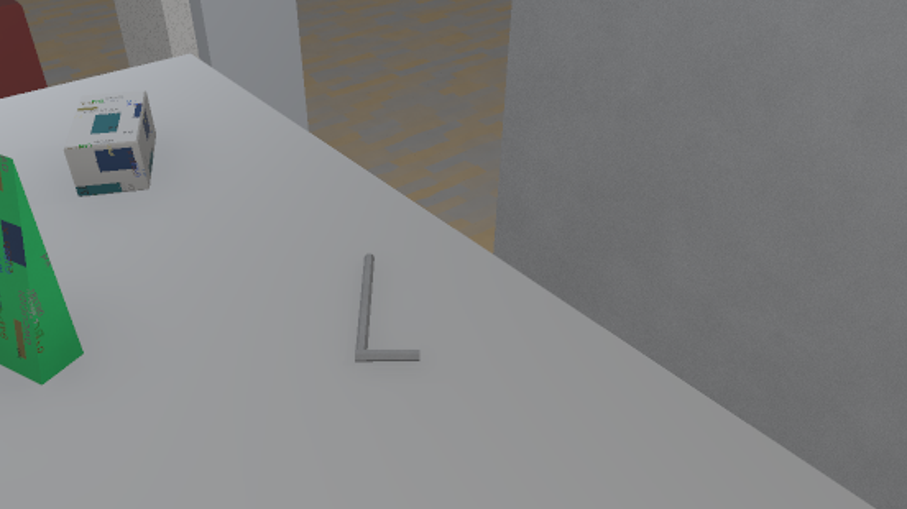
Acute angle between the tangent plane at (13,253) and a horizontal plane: 77 deg
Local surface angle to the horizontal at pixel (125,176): 90 deg
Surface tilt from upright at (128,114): 90 deg
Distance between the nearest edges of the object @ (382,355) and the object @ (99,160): 0.126 m
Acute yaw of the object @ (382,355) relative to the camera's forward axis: 4 deg
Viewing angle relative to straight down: 54 deg
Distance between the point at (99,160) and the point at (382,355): 0.184 m
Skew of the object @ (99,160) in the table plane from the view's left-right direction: 75 deg
